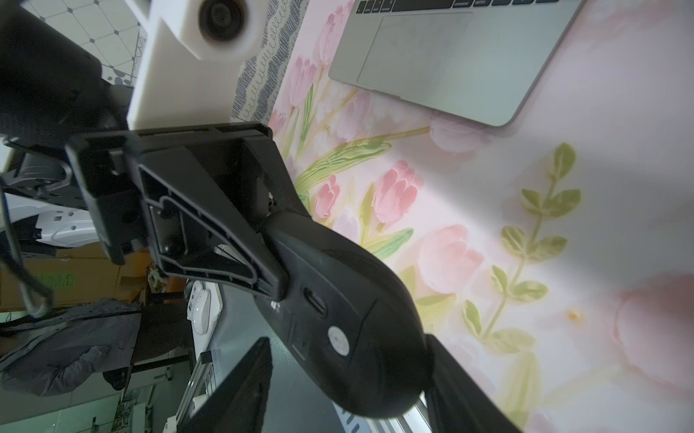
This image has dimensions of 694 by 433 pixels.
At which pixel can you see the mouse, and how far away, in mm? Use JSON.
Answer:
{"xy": [337, 300], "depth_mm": 84}

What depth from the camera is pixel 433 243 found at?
9.84 inches

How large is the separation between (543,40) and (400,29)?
169mm

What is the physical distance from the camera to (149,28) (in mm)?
98

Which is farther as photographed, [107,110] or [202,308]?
[202,308]

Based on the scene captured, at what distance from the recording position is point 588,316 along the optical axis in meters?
0.163

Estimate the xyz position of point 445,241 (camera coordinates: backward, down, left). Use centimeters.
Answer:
(-24.1, 2.8, -10.1)

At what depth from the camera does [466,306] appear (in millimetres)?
220

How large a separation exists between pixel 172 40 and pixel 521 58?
9.82 inches

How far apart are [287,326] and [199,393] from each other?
81.7 cm

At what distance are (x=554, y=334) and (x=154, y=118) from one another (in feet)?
0.929

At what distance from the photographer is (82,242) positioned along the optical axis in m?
0.350

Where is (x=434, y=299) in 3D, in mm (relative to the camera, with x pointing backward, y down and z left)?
(-242, 82, -90)

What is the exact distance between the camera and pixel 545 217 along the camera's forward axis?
0.186 m

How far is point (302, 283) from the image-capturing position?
9.6 centimetres

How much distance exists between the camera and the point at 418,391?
0.081m

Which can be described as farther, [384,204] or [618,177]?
[384,204]

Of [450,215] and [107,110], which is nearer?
[107,110]
